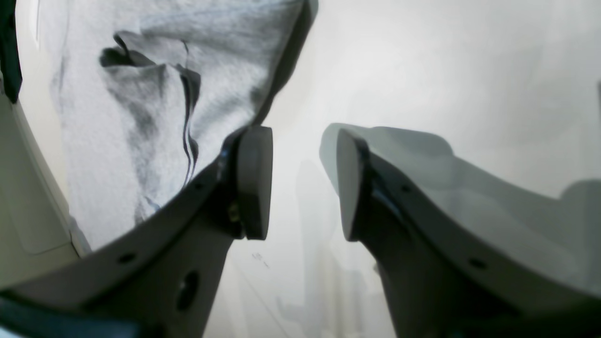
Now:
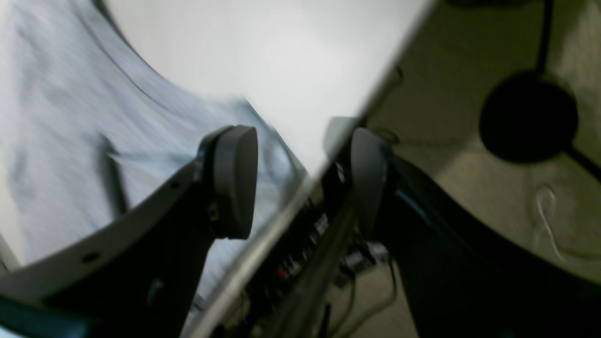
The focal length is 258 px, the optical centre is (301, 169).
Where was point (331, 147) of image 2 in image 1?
moved
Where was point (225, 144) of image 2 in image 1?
on the gripper
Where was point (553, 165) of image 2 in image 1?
out of view
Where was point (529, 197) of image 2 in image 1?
out of view
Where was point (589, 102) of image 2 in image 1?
out of view
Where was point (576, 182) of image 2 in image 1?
out of view
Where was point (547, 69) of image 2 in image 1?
out of view
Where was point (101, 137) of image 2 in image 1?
hidden
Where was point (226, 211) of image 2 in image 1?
on the gripper
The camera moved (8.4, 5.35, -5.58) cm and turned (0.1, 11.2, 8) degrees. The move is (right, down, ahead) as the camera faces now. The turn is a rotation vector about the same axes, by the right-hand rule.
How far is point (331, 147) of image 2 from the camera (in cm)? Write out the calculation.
In image 1: it moved, so can't triangulate
Depth by eye ≈ 16.4 cm
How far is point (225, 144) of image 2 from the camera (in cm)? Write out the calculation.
In image 1: it moves with the camera, so can't triangulate
Depth by eye ≈ 8.8 cm
